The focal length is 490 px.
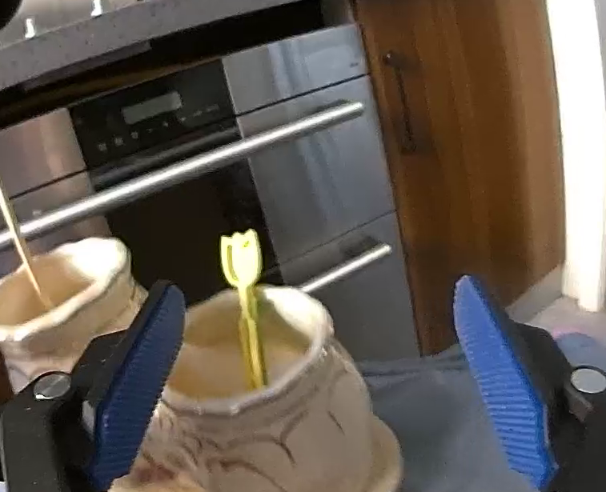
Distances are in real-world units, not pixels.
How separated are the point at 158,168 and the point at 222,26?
0.671 feet

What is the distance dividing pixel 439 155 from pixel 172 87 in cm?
42.2

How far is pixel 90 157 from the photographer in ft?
1.683

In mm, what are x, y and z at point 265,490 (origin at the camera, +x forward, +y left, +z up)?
(181, 16, -100)

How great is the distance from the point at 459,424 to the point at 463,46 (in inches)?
24.69

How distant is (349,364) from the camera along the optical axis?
0.212 metres

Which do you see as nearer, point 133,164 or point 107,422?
point 107,422

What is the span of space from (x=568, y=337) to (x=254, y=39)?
52.0cm

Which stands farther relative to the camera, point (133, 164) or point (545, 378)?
point (133, 164)

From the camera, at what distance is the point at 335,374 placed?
19.5cm

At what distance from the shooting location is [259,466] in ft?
0.578

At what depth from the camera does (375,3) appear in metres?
0.608

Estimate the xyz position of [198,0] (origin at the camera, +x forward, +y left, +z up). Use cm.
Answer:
(48.3, 11.8, 26.6)

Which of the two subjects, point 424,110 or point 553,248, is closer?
point 424,110

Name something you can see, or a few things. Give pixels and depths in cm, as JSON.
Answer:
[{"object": "countertop", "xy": [162, 26], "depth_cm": 47.5}]

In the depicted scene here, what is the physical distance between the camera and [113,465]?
0.249 ft

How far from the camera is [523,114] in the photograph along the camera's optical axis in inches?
32.03

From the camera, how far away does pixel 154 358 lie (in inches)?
3.87
